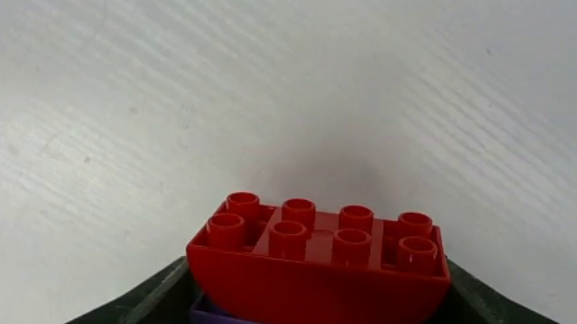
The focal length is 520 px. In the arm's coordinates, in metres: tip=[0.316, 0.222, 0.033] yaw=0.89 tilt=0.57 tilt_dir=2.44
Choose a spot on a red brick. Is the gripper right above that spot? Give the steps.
Red brick: pixel (314, 264)
Where the gripper would land: (312, 268)
Offset right in the picture ≈ 0.000 m
Offset up in the picture ≈ 0.017 m
Picture right, in the arm's axes = (cos(yaw), sin(yaw)) = (cos(0.89), sin(0.89)) = (0.629, 0.777)
Picture up, in the arm's axes = (-sin(yaw), cos(yaw)) = (-0.777, 0.629)
Move = offset right × picture right + offset up × picture up = 0.000 × (0.629, 0.777) + 0.017 × (-0.777, 0.629) = (-0.013, 0.011) m
Goal = tip + move = (0.316, 0.222) + (-0.013, 0.011) = (0.303, 0.233) m
Distance to move = √((-0.013)² + 0.011²) = 0.017 m
Lined up (within 0.02 m)? 0.017 < 0.02, so yes
